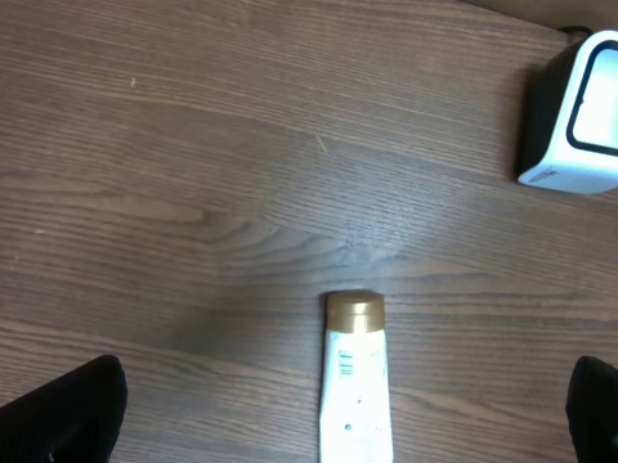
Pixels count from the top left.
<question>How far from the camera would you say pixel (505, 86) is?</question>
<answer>Approximately 39.7cm.</answer>
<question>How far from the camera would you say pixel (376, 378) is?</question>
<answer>Approximately 33.9cm.</answer>
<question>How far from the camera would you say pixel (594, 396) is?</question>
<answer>Approximately 7.4cm.</answer>
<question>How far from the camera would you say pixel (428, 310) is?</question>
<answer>Approximately 38.2cm.</answer>
